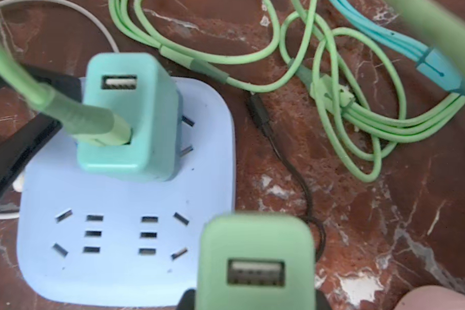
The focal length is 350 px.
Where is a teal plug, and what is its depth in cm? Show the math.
Location: (129, 84)
Edge pixels: (126, 178), (133, 53)
Apparent span = √((133 − 126)² + (178 − 53)²) = 125 px
Real span ≈ 4.1 cm
Distance = focal length × real span / apparent span = 350 × 4.1 / 125 = 11.5 cm
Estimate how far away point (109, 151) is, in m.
0.118
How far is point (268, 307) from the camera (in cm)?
7.3
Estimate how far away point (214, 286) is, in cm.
7.4
